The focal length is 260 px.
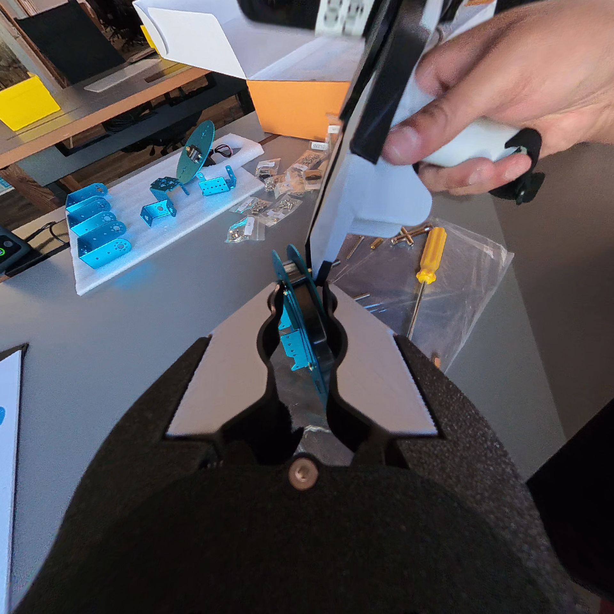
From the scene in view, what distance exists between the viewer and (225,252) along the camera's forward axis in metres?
0.347

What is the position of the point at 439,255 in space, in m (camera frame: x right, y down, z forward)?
(0.134, -0.052, 0.259)

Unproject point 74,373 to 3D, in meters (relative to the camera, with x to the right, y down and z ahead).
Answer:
(-0.259, 0.074, 0.287)

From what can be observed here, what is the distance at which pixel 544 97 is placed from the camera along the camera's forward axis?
125mm

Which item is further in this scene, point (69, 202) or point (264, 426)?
point (69, 202)

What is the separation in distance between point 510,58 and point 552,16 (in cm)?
2.3

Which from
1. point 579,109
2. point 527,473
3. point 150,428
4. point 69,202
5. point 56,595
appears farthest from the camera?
point 69,202

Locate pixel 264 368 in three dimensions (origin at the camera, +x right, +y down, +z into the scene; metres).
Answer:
(-0.013, 0.019, 0.080)

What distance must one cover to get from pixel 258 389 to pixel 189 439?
0.020 meters

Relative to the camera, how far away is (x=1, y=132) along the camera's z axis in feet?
3.363

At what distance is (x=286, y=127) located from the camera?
483mm

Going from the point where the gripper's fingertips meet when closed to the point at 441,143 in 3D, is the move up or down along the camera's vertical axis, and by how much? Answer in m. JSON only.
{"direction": "up", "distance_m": 0.068}

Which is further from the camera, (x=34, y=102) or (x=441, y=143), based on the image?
(x=34, y=102)

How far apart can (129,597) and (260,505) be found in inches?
0.81

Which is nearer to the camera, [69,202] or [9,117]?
[69,202]

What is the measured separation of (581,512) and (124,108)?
55.08 inches

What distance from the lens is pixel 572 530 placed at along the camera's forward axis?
152 mm

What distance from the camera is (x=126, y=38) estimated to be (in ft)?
14.065

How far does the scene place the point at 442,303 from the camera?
241 mm

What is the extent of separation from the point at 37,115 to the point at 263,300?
153.5cm

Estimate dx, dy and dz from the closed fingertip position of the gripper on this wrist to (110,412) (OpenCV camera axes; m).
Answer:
(-0.192, 0.117, 0.099)

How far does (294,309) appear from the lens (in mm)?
140

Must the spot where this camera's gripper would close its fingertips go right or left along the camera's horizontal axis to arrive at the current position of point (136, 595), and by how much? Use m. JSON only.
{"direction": "left", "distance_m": 0.025}

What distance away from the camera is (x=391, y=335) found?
0.094 m

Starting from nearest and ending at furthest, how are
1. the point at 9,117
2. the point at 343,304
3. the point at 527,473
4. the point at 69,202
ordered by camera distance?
the point at 343,304
the point at 527,473
the point at 69,202
the point at 9,117

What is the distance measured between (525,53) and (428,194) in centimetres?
6.5

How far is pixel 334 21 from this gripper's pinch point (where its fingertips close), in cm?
15.8
